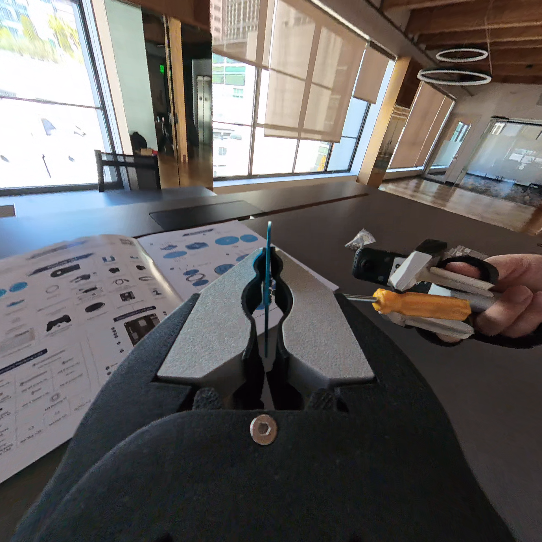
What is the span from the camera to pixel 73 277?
0.900 ft

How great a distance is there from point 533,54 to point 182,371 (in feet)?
26.48

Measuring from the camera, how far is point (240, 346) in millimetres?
73

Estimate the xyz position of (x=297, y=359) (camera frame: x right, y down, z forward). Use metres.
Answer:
(0.008, 0.027, 0.069)

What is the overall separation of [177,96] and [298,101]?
2507 millimetres

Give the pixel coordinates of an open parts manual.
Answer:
(88, 293)

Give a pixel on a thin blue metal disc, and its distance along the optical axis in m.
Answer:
(268, 293), 0.125 m

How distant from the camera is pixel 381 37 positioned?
13.547 ft

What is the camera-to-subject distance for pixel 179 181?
2833 millimetres

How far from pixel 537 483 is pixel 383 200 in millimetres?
845

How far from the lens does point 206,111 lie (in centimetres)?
270.2

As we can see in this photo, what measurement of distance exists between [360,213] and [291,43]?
14.119 ft

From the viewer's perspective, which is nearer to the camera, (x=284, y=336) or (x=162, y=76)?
(x=284, y=336)

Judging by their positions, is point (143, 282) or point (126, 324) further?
point (143, 282)

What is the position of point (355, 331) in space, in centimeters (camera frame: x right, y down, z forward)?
(2.9, 2.1, 7.8)

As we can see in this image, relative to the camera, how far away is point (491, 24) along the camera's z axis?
144.35 inches

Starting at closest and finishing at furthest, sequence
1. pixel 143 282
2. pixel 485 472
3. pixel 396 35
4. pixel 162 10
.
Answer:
pixel 485 472
pixel 143 282
pixel 162 10
pixel 396 35

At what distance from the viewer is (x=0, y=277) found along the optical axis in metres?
0.27

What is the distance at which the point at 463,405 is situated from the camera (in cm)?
22.7
